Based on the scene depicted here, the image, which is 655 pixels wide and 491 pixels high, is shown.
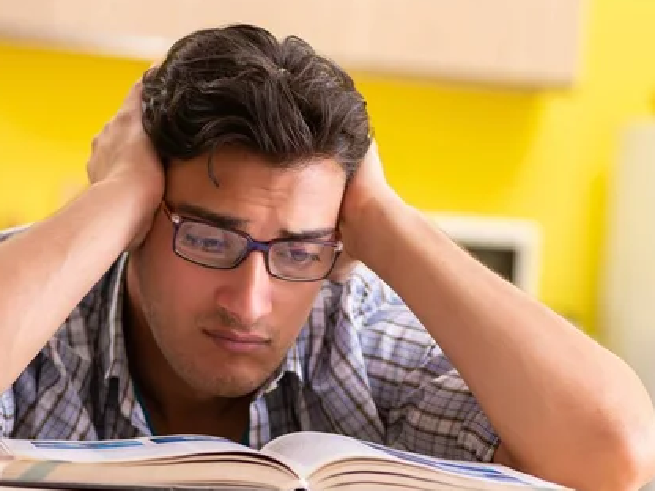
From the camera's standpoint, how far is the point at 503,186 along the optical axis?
413 centimetres

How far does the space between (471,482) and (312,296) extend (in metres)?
0.55

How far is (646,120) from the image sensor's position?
4.08 m

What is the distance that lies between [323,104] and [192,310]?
11.5 inches

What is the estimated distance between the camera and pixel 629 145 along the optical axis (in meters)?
4.03

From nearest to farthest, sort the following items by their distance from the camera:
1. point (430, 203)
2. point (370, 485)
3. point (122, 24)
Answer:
point (370, 485), point (122, 24), point (430, 203)

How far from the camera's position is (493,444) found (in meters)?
1.49

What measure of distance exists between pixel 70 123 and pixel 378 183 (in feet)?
7.75

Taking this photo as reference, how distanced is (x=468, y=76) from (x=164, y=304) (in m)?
2.15

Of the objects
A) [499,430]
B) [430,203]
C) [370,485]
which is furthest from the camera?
[430,203]

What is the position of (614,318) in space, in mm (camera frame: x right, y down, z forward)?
(852, 217, 4105)

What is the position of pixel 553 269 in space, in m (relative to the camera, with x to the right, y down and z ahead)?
(0.69, 0.07, 4.20)

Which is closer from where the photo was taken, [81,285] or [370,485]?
[370,485]

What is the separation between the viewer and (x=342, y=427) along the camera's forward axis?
166 centimetres

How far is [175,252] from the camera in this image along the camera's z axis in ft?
5.21

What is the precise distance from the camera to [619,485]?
1306 mm

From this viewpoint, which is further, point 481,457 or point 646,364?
point 646,364

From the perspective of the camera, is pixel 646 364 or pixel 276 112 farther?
pixel 646 364

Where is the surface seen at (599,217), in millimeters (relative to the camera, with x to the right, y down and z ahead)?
(831, -85, 4226)

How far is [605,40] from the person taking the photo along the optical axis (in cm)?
418

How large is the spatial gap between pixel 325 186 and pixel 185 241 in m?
0.18

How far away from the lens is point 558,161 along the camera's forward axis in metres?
4.16

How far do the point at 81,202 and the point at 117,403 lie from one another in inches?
10.8
